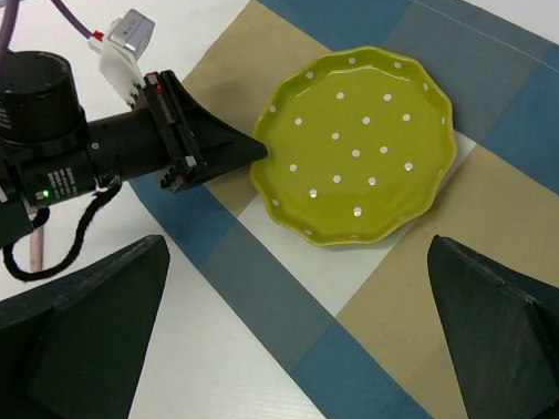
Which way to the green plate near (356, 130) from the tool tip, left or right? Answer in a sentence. To bring the tool in line with the green plate, nudge it right.
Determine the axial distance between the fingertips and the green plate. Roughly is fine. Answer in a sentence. Along the tool axis, the green plate sits beyond the tool tip by 229 millimetres.
